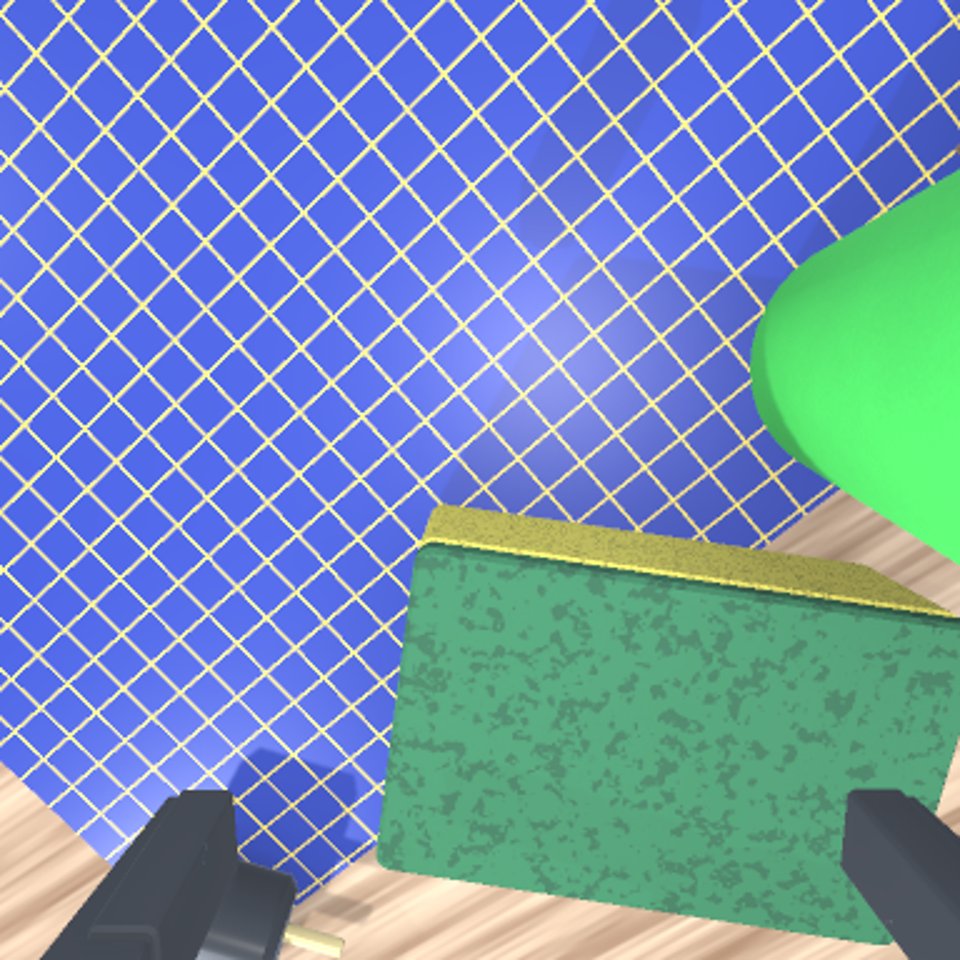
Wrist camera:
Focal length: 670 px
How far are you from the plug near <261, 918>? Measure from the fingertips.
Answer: About 104 mm.
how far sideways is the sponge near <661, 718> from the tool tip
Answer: Right 27 mm.
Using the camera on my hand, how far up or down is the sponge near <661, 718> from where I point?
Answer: Up 3 mm.
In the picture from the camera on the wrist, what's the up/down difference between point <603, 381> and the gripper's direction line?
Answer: Up 67 mm.
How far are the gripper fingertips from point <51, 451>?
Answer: About 145 mm.
